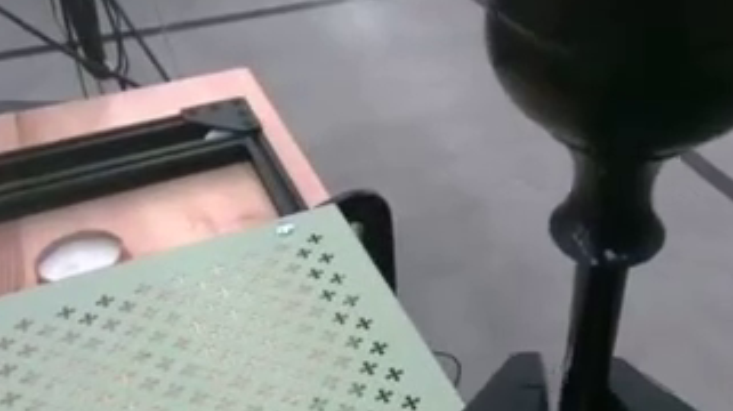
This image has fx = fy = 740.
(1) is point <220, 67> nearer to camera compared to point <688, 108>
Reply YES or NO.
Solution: NO
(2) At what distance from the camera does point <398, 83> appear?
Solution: Relative to the camera, point <398, 83> sits at a depth of 101.5 in.
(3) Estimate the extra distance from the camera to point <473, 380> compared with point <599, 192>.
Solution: The distance from the camera to point <473, 380> exceeds that to point <599, 192> by 57.6 in.
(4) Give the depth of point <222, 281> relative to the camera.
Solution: The estimated depth of point <222, 281> from the camera is 13.7 in.
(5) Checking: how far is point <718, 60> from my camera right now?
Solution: In this image, the depth of point <718, 60> is roughly 2.7 in.
